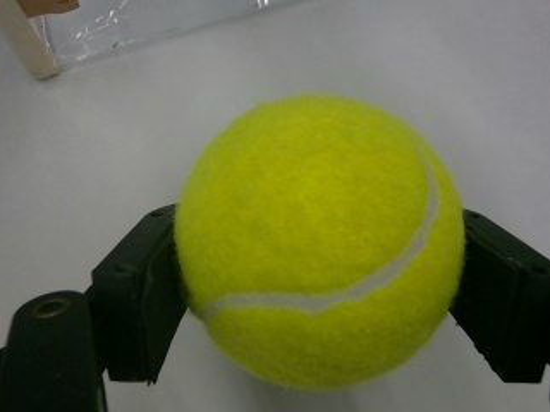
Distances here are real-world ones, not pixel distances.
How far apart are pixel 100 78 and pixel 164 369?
119 mm

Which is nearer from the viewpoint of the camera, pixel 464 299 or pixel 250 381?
pixel 464 299

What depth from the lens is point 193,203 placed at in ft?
0.25

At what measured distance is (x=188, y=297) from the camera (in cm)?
8.0

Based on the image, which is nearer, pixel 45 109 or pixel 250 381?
pixel 250 381

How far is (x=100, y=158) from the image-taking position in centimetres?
14.7

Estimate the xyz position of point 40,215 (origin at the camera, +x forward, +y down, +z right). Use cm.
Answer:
(14.1, 0.4, -8.8)

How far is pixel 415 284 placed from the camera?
2.57 inches

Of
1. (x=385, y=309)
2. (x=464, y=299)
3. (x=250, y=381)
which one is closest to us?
(x=385, y=309)

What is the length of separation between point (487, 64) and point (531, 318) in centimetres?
13.8

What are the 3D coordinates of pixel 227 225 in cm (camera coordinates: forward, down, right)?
(6.9, 0.4, -0.9)

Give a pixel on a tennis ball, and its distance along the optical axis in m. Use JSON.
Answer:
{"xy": [320, 241], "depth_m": 0.064}

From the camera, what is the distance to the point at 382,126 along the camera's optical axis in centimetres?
7.6

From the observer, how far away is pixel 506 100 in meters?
0.16

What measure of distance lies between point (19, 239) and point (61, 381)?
11.1cm

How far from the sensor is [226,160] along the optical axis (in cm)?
7.4

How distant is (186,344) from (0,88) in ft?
0.42

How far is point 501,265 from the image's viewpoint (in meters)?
0.07
